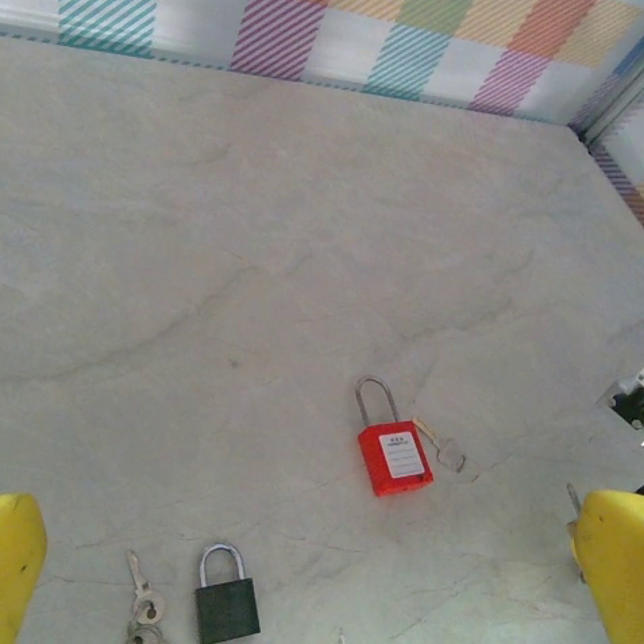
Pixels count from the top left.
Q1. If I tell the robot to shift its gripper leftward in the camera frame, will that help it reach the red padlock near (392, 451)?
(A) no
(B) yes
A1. A

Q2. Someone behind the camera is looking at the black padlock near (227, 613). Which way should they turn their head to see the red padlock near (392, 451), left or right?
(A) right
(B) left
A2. A

